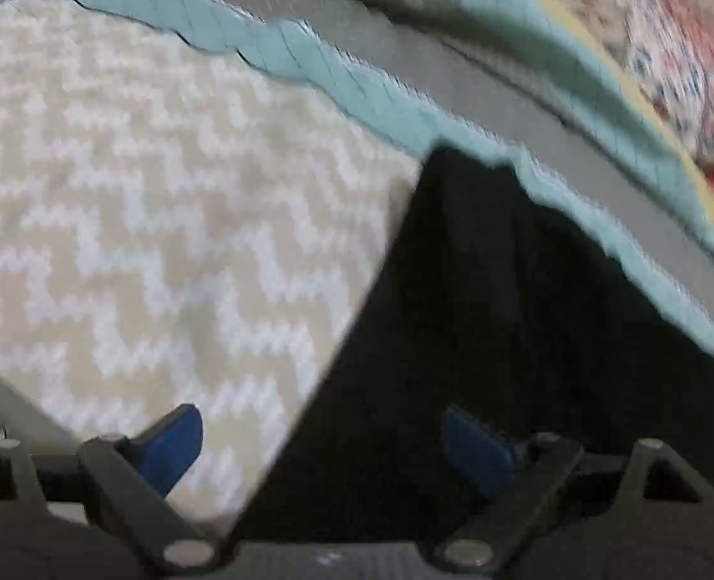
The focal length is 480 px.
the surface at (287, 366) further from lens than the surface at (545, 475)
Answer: yep
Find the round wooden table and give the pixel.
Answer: I don't see the round wooden table anywhere in the frame.
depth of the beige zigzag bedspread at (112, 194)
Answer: 19.6 cm
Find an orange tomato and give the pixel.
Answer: No orange tomato in view, so I can't say.
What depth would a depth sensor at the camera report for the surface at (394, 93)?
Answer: 34.2 cm
